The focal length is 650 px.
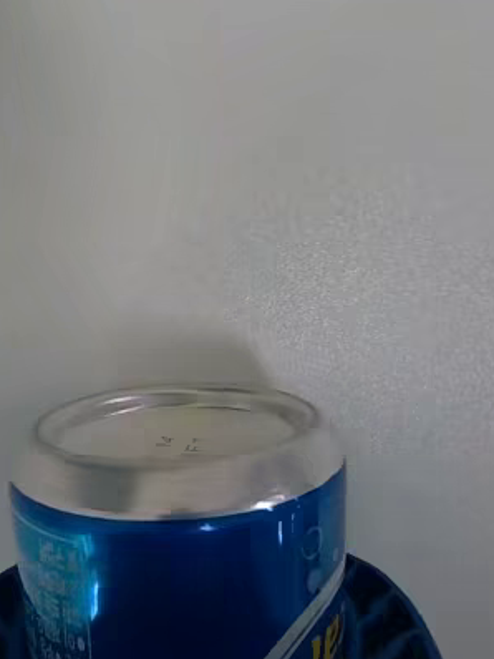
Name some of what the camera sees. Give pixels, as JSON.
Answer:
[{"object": "blue can", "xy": [179, 596]}]

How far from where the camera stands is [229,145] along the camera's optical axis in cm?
12.9

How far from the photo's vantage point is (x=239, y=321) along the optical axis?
0.131 meters

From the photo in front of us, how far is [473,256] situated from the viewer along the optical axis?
13.2 cm

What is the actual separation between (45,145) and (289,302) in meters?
0.057

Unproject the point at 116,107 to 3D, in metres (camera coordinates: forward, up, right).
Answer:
(0.127, 0.043, -0.025)

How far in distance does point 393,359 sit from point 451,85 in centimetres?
5.4

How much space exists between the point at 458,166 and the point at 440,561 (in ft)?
0.256

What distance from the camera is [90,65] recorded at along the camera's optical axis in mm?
126

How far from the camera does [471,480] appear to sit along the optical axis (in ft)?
0.432

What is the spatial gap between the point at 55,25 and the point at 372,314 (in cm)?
8.4

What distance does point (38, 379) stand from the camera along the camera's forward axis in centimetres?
12.8

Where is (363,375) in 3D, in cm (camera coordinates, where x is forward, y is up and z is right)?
(13.1, -0.9, 2.3)

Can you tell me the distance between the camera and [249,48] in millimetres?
128

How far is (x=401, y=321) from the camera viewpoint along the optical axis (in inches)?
5.17
